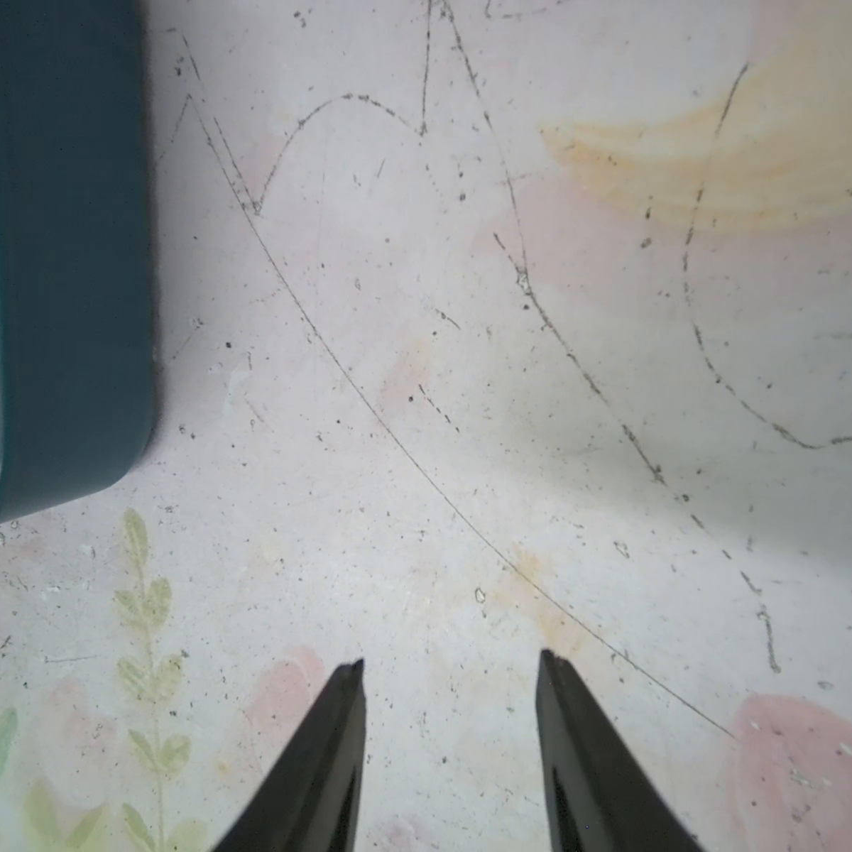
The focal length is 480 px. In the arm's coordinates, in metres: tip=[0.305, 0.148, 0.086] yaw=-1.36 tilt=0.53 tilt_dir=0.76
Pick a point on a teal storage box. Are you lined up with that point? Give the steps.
Teal storage box: pixel (52, 55)
Where the gripper would land: (510, 570)
Offset right in the picture ≈ -0.141 m
Offset up in the picture ≈ 0.157 m
Picture right, in the arm's axes = (cos(yaw), sin(yaw)) = (cos(-1.36), sin(-1.36)) = (0.209, -0.978)
Picture up, in the arm's axes = (-sin(yaw), cos(yaw)) = (0.978, 0.209)
Move = offset right × picture right + offset up × picture up = -0.141 × (0.209, -0.978) + 0.157 × (0.978, 0.209) = (0.124, 0.171) m
Goal = tip + move = (0.305, 0.148) + (0.124, 0.171) = (0.429, 0.319) m
Distance to move = √(0.124² + 0.171²) = 0.211 m
Lined up (within 0.02 m)? 0.211 ≥ 0.02, so no
